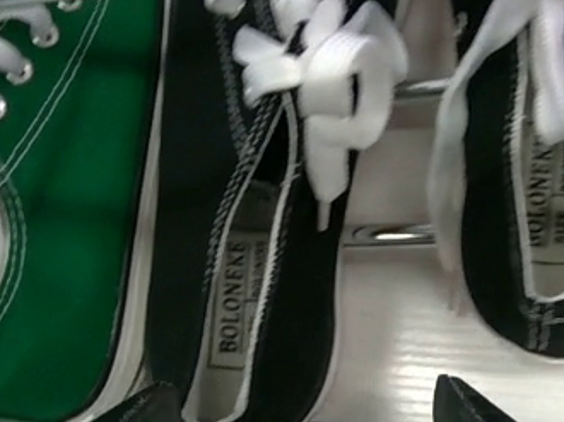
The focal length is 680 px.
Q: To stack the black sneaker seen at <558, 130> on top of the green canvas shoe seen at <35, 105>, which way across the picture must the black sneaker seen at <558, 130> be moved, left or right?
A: Left
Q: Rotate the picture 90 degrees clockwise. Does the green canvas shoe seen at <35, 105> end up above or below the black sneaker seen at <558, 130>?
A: Above
